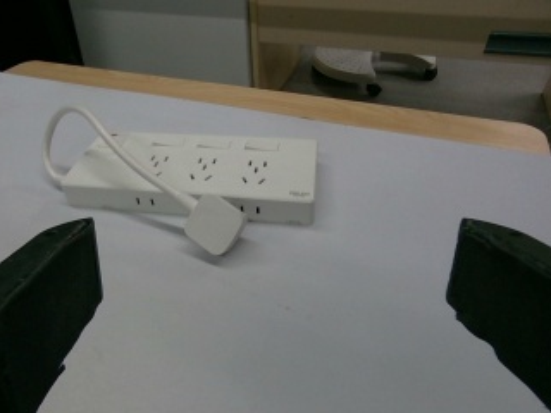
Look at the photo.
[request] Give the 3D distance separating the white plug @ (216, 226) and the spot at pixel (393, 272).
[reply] about 5 in
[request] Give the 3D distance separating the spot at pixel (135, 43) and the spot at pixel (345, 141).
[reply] about 61 in
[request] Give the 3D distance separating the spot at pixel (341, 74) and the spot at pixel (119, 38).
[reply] about 41 in
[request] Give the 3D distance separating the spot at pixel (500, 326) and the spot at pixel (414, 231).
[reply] about 8 in
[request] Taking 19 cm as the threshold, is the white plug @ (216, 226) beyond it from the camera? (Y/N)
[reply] Y
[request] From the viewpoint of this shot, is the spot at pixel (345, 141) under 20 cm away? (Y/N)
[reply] N
